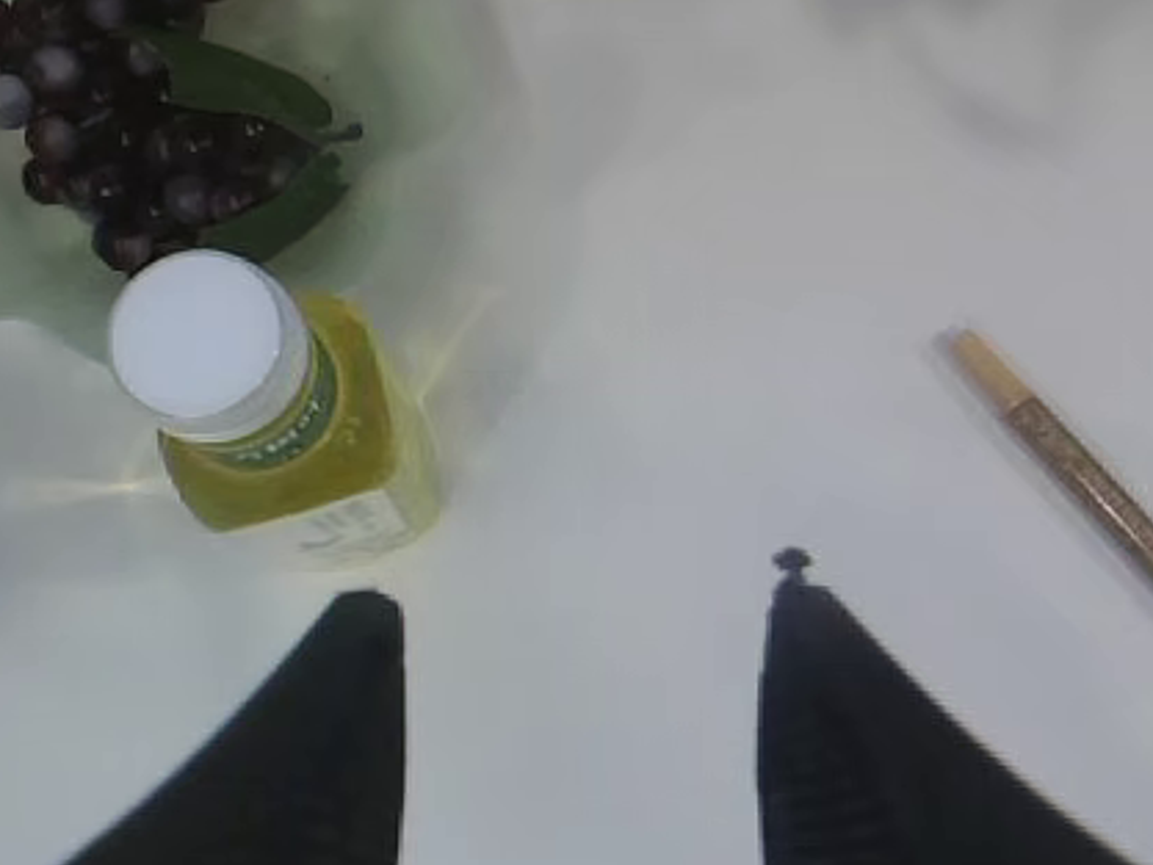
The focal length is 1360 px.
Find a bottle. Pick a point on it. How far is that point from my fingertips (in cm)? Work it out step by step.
Where the fingertips would meet: pixel (582, 685), depth ≈ 12.0 cm
Bottle: pixel (294, 435), depth ≈ 32.7 cm
Ahead = object depth − fingertip depth = 32.7 − 12.0 = 20.7 cm
Right of the fingertips ≈ -6.5 cm
Down from the fingertips ≈ -0.6 cm
Total distance = √(ahead² + right² + down²) = √(20.7² + (-6.5)² + (-0.6)²) = 21.7 cm
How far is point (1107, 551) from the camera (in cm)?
47.9
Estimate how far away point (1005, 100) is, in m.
0.53
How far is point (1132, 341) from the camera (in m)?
0.50
